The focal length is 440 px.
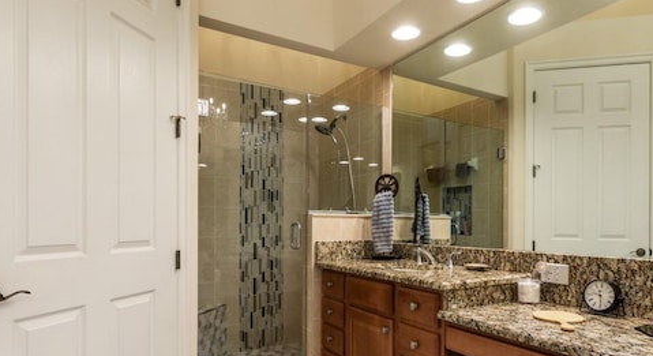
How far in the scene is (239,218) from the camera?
3011 millimetres

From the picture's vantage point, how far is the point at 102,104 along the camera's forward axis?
173 cm

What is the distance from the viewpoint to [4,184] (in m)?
1.44

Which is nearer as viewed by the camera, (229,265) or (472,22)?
(472,22)

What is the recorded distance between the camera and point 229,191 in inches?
117

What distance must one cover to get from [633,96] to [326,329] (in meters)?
2.06

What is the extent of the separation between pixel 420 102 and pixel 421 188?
0.59 metres

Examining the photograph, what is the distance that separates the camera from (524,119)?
2128 millimetres

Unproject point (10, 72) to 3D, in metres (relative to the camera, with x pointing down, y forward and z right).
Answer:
(-0.33, 1.45, -1.00)

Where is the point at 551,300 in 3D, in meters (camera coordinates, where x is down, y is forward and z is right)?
(0.54, 1.90, 0.98)

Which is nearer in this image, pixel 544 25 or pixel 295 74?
pixel 544 25

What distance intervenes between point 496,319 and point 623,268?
554 mm

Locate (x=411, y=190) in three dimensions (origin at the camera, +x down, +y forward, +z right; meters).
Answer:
(0.08, 2.96, 0.57)

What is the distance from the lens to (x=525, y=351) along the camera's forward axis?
147 centimetres

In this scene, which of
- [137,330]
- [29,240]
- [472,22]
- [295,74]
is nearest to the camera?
[29,240]

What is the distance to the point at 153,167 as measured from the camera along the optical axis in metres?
1.95

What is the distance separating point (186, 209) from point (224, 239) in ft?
3.18

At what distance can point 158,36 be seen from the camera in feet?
6.53

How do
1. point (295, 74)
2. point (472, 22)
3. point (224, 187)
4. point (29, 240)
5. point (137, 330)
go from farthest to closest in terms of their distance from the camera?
point (295, 74) → point (224, 187) → point (472, 22) → point (137, 330) → point (29, 240)

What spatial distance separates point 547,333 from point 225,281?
6.88 ft

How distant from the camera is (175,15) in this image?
207 cm

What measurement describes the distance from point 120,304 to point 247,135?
1384mm

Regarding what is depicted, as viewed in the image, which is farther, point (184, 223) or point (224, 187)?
point (224, 187)
